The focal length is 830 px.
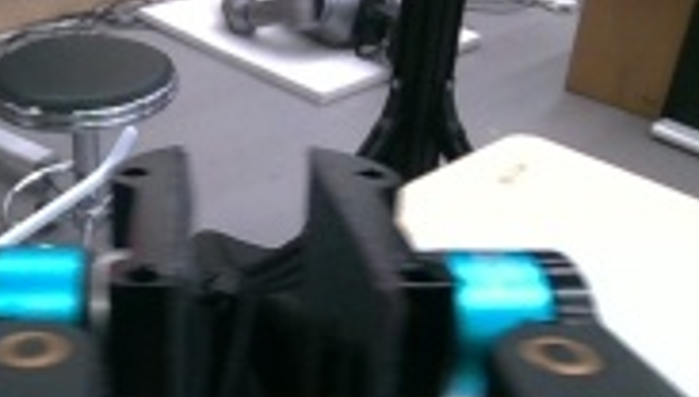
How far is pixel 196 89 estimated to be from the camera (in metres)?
2.264

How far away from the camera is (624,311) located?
1.749 ft

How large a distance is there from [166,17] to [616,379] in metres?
2.749

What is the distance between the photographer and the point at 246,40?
8.262ft

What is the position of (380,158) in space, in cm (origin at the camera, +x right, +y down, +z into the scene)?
(4.6, -7.3, 155.1)

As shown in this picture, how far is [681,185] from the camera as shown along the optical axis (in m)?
2.031

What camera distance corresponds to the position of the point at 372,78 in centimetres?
234.8

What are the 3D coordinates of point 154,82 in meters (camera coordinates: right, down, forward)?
(-0.313, -0.187, 1.298)

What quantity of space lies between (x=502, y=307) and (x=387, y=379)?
0.043 feet

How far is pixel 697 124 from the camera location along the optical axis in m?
2.181

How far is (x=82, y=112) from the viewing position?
1.208 meters

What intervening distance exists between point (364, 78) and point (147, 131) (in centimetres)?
63.5

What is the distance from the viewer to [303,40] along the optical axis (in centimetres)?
253.2

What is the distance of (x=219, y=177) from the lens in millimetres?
1878

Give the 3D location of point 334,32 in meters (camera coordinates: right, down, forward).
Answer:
(-0.055, -0.483, 2.451)

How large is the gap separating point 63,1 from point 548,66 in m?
1.534

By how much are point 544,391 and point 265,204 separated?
1.744 m
